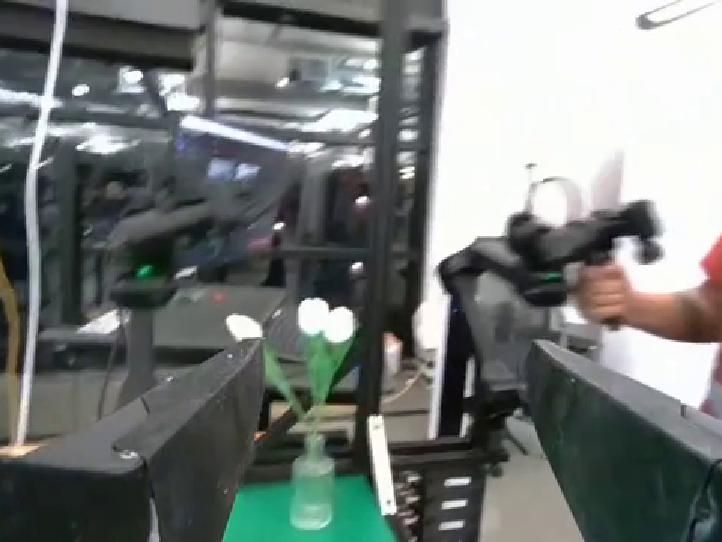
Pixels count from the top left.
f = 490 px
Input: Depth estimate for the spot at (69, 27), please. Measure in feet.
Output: approx. 9.2ft
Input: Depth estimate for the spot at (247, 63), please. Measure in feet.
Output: approx. 11.1ft
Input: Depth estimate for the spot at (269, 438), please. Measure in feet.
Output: approx. 2.6ft
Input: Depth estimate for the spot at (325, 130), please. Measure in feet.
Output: approx. 12.0ft
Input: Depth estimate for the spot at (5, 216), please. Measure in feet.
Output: approx. 10.0ft
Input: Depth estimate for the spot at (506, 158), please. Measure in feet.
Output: approx. 11.5ft
